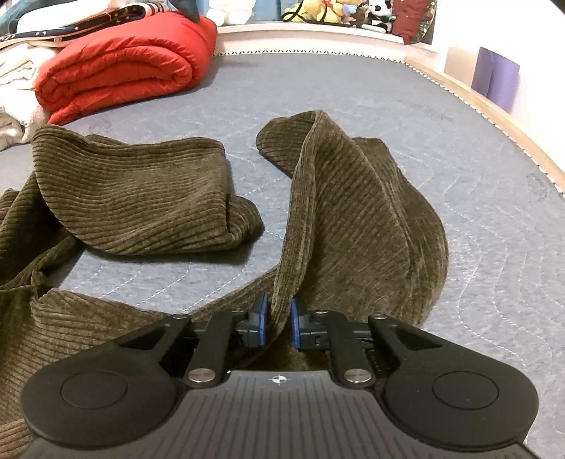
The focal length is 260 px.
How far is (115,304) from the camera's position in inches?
7.50

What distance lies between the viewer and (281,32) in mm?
902

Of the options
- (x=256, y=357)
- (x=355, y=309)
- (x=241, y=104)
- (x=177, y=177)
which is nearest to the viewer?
(x=256, y=357)

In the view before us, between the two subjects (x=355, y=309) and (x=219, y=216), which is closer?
(x=355, y=309)

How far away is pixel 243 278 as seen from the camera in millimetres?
229

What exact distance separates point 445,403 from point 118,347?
0.09 m

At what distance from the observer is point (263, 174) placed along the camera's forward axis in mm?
331

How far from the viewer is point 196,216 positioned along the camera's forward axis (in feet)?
0.71

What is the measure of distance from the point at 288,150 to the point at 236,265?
15.2 centimetres

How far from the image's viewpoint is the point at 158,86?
580 millimetres

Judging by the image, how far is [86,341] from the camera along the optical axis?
165mm

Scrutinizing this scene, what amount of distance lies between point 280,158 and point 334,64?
0.73 meters

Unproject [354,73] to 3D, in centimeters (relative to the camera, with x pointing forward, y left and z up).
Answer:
(71.8, -23.9, 53.3)

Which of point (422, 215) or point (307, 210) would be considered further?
point (422, 215)

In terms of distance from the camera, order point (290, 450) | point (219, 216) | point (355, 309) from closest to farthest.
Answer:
1. point (290, 450)
2. point (355, 309)
3. point (219, 216)

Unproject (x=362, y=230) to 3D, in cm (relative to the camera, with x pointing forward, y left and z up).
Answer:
(21.9, -6.9, 0.6)

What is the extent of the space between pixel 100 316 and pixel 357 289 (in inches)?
8.30

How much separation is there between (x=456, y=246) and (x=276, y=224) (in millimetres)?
202

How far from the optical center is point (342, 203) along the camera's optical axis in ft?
0.73

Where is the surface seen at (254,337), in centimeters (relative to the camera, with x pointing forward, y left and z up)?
(9.1, 1.0, -3.6)

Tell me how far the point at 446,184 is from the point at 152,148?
1.310 ft

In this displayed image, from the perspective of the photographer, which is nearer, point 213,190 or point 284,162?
point 213,190

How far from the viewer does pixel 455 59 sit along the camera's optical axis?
34.55 inches
